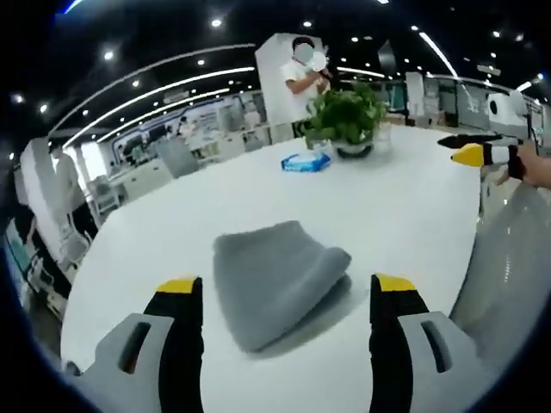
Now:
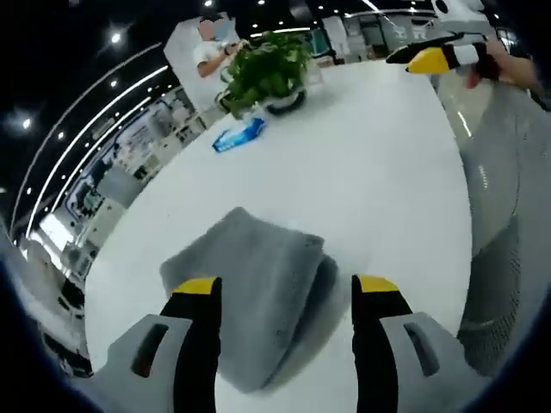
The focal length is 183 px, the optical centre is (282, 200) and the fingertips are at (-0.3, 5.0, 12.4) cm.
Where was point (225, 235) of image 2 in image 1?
[280, 235]
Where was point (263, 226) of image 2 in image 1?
[311, 239]
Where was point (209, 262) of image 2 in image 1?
[262, 250]
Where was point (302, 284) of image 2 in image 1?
[326, 284]
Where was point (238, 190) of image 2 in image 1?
[295, 207]
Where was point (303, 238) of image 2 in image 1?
[340, 251]
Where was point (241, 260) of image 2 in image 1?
[288, 256]
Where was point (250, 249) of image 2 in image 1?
[295, 250]
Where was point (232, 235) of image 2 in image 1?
[285, 237]
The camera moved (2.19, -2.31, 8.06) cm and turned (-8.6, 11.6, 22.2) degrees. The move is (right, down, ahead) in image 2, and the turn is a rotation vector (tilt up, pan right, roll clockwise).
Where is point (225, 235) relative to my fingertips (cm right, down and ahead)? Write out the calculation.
Same point in image 1: (280, 235)
Lens distortion: too large to triangulate
Depth ≈ 21.6 cm
Right of the camera ≈ -7.1 cm
Down from the camera ≈ 4.3 cm
From the fingertips = (right, down, depth) - fingertips = (-7.1, 4.3, 21.6) - (-0.3, 5.0, 12.4) = (-6.8, -0.7, 9.2) cm
Between the fingers? no
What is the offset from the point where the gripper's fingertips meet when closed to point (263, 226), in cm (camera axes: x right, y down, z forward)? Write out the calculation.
Same point in image 1: (311, 239)
Lens distortion: small
With the camera's turn undone = (311, 239) rotated by (8.6, -11.6, -22.2) degrees = (281, 205)
Disparity in y = 205 - 226 = -21 px
Pixels from centre = 205 - 200 = 5 px
Depth = (focal length * move down - pixels from centre * move ahead) / disparity = (183 * (-2.31) - 5 * 8.06) / (-21) = (-422.73 - 40.3) / (-21) = -463.03 / (-21) = 22.0 cm
Right of the camera = (x - centre x) * depth / focal length = (263 - 282) * 22.0 / 183 = -2.3 cm
Down from the camera = (y - centre y) * depth / focal length = (226 - 200) * 22.0 / 183 = 3.1 cm
From the fingertips = (right, down, depth) - fingertips = (-2.3, 3.1, 22.0) - (-0.3, 5.0, 12.4) = (-2.0, -1.9, 9.6) cm
Between the fingers? no
